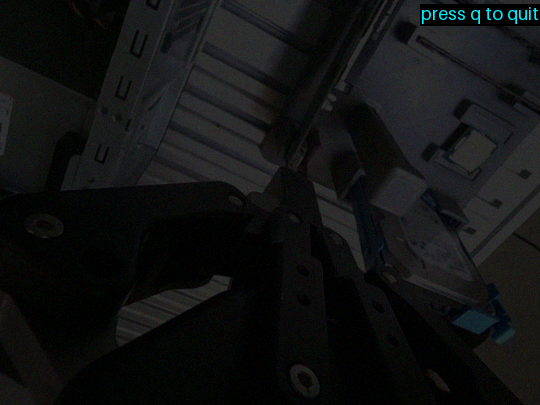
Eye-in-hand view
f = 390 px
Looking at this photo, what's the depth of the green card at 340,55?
That's 28.0 cm.
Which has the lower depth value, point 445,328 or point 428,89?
Point 445,328 is nearer the lens.
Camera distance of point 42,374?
Roughly 6.2 cm.
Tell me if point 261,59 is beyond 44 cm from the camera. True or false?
false
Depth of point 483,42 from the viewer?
Somewhere near 31.7 cm.
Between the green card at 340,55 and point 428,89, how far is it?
approx 10.5 cm
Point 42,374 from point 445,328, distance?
9.3 cm or so.
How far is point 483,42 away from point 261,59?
Just about 18.4 cm.
